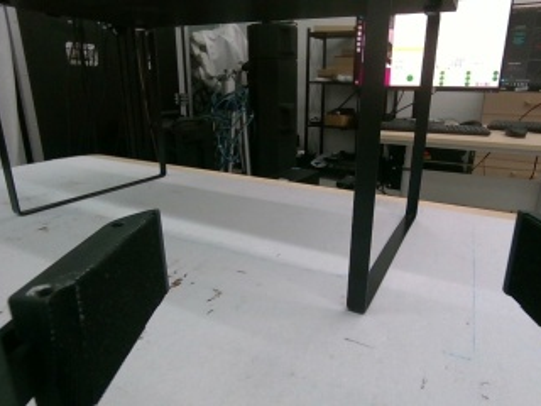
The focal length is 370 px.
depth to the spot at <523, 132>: 1.198 meters
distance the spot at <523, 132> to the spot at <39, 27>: 1.779 meters
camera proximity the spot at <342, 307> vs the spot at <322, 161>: the spot at <342, 307>
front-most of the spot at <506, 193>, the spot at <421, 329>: the spot at <421, 329>
